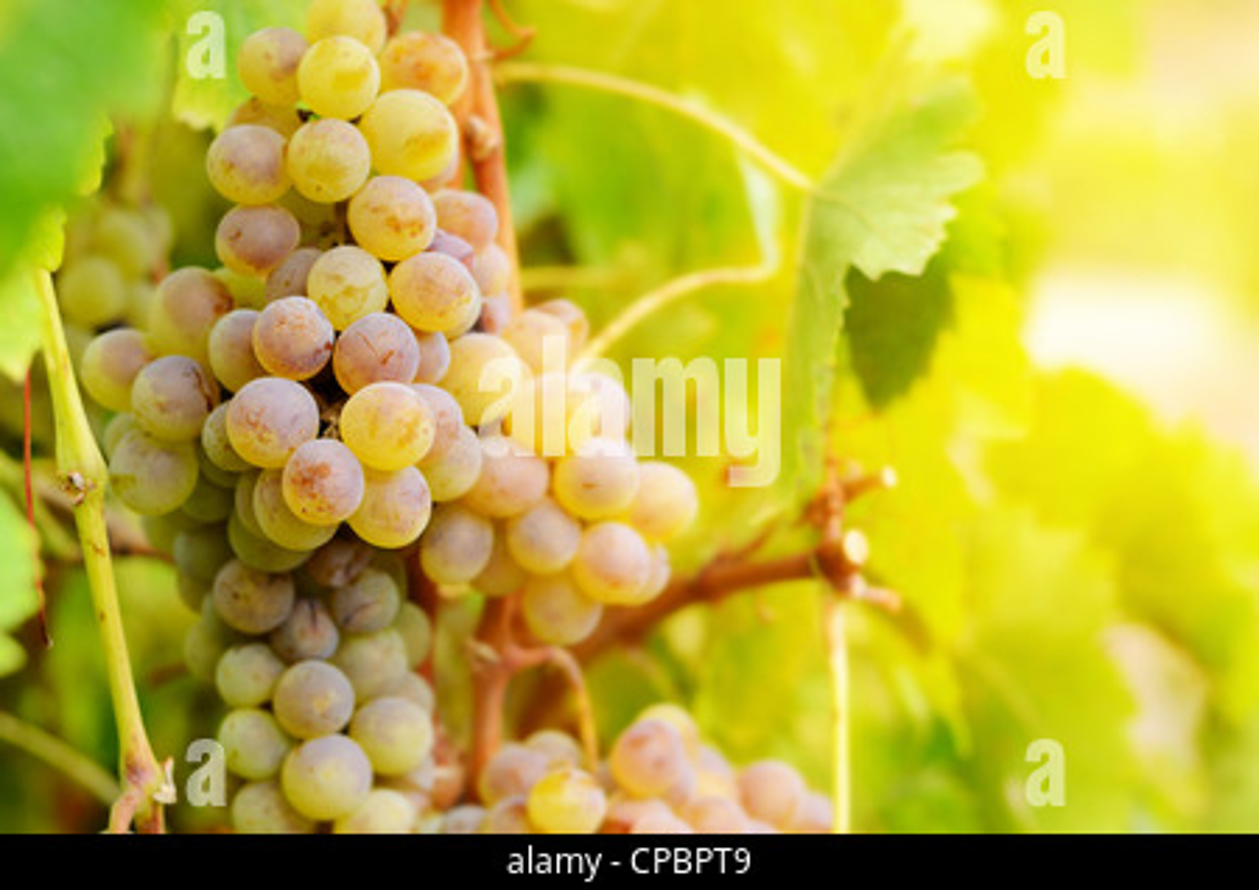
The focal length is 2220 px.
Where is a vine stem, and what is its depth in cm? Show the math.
Location: (102, 572)
Edge pixels: (40, 270), (146, 829)
Apparent span = sqrt((146 - 40)^2 + (829 - 270)^2) = 569 px
Real span ≈ 10.1 cm
Distance from the camera = focal length * real span / apparent span = 2220 * 10.1 / 569 = 39.4 cm
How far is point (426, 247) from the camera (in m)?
0.401
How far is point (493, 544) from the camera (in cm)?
42.7
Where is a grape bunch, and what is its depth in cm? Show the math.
Location: (639, 787)
Edge pixels: (446, 813), (829, 801)
Apparent span = sqrt((829 - 446)^2 + (813 - 801)^2) = 383 px
Real span ≈ 7.7 cm
Distance from the camera = focal length * real span / apparent span = 2220 * 7.7 / 383 = 44.6 cm
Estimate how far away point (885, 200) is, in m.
0.470
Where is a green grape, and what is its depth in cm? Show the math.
Location: (409, 135)
Edge pixels: (367, 110), (454, 158)
Apparent span = sqrt((454 - 367)^2 + (158 - 110)^2) = 99 px
Real span ≈ 1.8 cm
Distance from the camera = focal length * real span / apparent span = 2220 * 1.8 / 99 = 40.4 cm
